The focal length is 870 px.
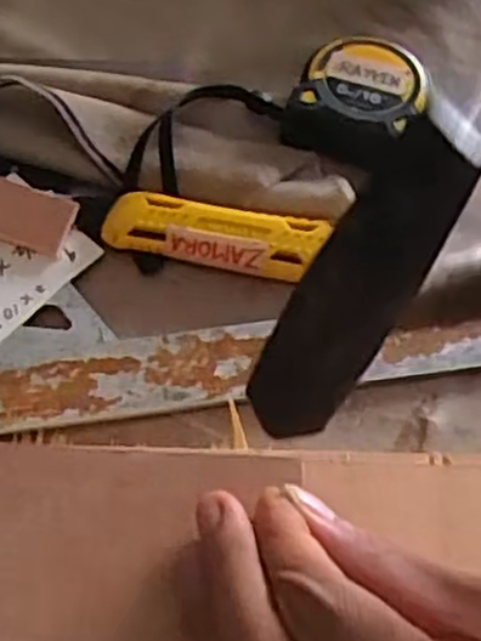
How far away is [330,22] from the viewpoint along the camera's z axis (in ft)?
1.709

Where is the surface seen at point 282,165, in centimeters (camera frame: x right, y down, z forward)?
(2.1, -8.0, 45.1)

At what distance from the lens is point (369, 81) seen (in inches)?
18.13

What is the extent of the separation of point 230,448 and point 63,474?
0.142 metres

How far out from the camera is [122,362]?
39.9cm

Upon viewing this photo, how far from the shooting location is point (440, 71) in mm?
516

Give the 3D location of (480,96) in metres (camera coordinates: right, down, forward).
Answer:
(0.135, -0.128, 0.506)

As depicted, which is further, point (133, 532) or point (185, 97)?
point (185, 97)

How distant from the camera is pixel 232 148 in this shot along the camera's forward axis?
1.486 ft

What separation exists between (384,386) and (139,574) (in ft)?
0.641

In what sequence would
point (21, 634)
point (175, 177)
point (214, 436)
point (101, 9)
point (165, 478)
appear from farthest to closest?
1. point (101, 9)
2. point (175, 177)
3. point (214, 436)
4. point (165, 478)
5. point (21, 634)

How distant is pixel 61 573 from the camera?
24.0cm

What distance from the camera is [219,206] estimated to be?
433mm

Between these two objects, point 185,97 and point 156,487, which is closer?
point 156,487

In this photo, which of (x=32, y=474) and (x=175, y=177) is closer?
(x=32, y=474)

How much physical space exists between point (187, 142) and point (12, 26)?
0.499ft

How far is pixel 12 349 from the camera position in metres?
0.399

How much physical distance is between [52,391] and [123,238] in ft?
0.282

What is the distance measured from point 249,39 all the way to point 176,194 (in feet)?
0.446

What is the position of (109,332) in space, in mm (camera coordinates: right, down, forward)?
(-62, 5, 410)

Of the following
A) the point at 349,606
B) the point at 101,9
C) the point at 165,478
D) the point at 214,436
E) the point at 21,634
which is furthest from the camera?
the point at 101,9

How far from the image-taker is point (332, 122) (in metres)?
0.449

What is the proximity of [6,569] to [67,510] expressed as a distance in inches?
0.90
